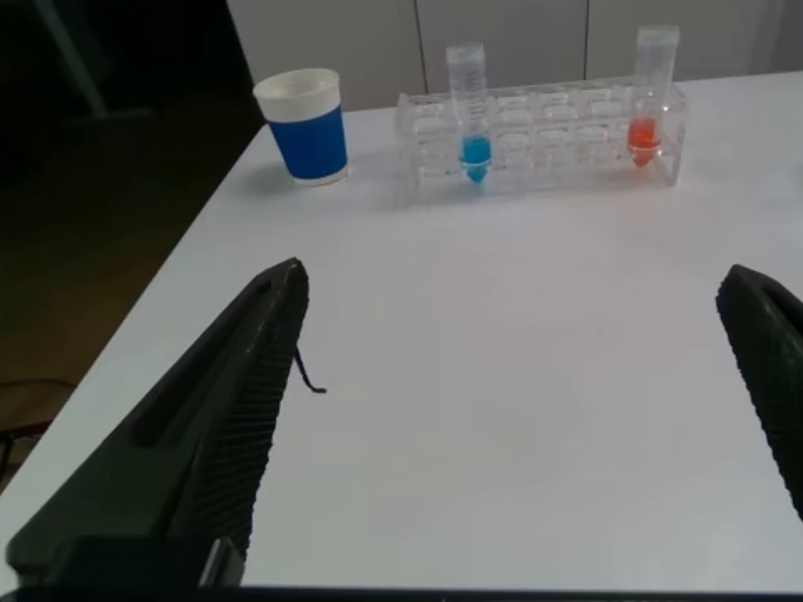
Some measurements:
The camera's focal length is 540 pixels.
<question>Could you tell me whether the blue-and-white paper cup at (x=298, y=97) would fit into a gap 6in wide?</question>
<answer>yes</answer>
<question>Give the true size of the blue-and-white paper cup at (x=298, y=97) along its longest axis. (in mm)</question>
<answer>107mm</answer>
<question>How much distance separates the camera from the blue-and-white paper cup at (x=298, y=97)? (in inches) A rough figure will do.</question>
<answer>18in</answer>
